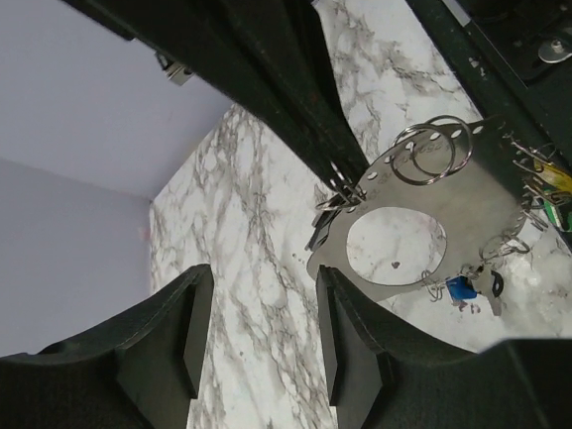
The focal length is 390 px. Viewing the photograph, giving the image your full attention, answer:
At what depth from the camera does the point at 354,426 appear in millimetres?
87

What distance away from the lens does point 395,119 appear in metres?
0.449

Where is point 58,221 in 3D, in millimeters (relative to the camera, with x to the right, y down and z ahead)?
(-469, 14, 792)

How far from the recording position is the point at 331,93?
160 mm

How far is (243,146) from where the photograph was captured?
68.9 cm

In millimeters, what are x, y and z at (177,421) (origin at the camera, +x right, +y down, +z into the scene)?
(-30, 57, 104)

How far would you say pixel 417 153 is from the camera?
144 millimetres

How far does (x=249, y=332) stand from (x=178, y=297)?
18.41 inches

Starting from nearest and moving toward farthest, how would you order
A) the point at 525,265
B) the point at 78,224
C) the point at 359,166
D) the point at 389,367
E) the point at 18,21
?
1. the point at 389,367
2. the point at 359,166
3. the point at 525,265
4. the point at 18,21
5. the point at 78,224

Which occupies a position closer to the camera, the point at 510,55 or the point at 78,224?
the point at 510,55

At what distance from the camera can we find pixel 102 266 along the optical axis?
806mm

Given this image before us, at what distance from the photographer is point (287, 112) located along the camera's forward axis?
13.7cm

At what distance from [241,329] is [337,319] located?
480mm

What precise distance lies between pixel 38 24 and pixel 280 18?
66.3 centimetres

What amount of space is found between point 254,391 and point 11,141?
2.224ft

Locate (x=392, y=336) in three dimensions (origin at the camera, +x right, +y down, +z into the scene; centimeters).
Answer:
(2.2, 2.6, 8.1)

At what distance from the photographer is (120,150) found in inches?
32.91

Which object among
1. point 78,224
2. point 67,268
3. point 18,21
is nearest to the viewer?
point 18,21

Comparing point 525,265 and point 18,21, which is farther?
point 18,21

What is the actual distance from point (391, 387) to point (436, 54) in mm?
447

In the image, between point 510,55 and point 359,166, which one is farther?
point 510,55

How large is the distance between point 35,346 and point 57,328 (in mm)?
45

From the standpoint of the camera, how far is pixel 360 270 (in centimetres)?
43.3
